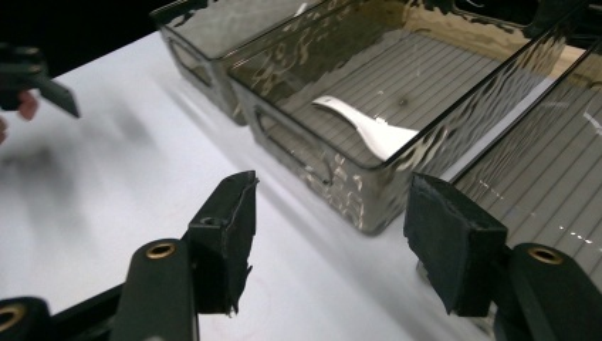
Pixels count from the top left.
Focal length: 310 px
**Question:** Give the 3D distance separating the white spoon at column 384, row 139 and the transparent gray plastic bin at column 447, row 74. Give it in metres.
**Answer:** 0.122 m.

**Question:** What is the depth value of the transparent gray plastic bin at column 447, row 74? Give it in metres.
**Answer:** 0.311 m.

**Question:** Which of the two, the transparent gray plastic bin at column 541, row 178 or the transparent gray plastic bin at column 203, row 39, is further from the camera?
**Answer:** The transparent gray plastic bin at column 203, row 39.

